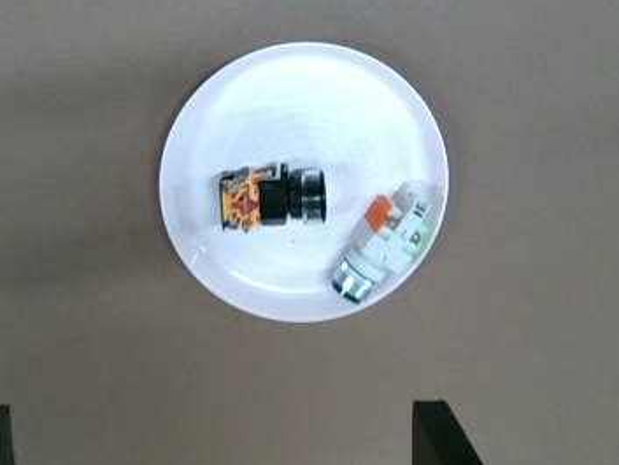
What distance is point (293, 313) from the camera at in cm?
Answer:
47 centimetres
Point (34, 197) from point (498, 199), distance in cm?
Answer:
31 centimetres
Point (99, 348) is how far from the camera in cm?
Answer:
48 centimetres
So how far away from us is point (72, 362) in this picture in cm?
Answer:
48 centimetres
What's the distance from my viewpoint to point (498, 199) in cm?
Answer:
47 centimetres
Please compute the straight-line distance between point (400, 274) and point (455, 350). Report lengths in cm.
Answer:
8 centimetres
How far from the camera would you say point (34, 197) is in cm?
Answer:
44 centimetres
